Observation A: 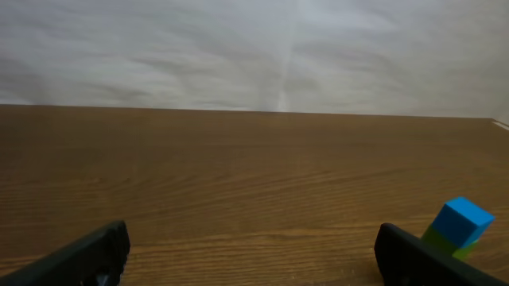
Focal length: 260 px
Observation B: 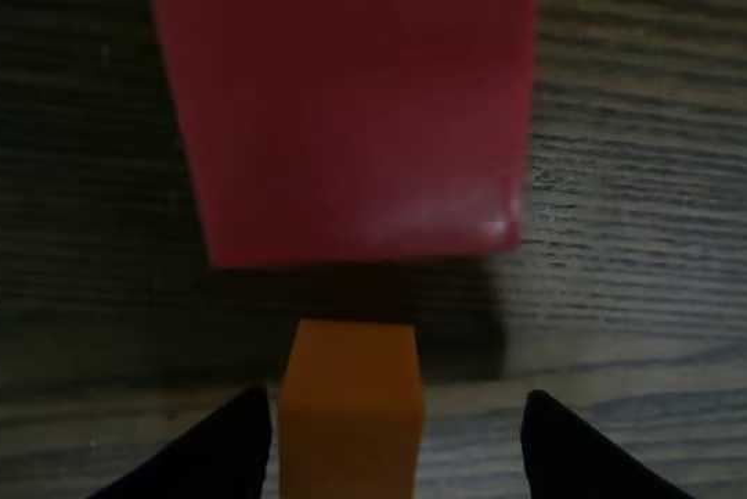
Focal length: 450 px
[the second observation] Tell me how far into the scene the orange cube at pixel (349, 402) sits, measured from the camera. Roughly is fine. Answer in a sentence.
It's about 3 inches away.
